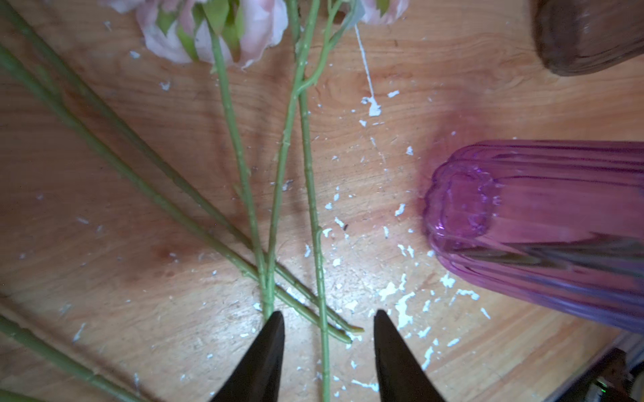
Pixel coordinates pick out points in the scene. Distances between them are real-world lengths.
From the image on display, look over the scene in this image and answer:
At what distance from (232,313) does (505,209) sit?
175mm

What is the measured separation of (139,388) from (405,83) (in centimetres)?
24.9

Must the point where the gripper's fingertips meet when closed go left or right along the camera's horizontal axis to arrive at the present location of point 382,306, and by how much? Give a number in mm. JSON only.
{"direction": "right", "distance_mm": 46}

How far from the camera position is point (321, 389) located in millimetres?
166

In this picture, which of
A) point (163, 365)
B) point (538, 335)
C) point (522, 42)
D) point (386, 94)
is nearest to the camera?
point (163, 365)

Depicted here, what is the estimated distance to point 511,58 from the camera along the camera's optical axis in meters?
0.220

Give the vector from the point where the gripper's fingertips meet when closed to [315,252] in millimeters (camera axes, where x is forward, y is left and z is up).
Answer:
(62, 7, 13)

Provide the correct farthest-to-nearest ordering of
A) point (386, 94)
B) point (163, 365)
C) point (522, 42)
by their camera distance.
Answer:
point (522, 42)
point (386, 94)
point (163, 365)

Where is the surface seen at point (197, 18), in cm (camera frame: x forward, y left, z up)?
(10.7, 6.1, 7.9)

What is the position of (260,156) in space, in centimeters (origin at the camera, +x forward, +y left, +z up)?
(13.9, 4.0, 2.2)

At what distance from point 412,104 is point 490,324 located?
0.744 ft

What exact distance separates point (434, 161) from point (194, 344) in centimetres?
21.1

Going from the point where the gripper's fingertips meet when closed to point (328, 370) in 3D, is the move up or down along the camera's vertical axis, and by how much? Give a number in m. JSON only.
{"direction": "down", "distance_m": 0.069}

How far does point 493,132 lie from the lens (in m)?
0.217

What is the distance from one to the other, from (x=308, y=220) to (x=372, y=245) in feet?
0.183

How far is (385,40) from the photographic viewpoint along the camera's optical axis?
0.545 ft

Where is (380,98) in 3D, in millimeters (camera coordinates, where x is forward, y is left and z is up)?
(168, -41, 67)

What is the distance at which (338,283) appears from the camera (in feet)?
0.543

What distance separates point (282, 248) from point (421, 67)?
168mm

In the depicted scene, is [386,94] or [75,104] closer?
[75,104]

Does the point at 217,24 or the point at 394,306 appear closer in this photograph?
the point at 217,24

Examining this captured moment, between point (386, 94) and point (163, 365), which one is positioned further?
point (386, 94)

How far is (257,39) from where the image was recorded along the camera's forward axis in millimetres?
114

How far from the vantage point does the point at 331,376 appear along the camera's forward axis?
6.63 inches

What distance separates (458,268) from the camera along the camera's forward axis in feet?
0.562

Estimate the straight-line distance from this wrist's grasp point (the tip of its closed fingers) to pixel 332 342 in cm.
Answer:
9.0

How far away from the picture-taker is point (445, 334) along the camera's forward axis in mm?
211
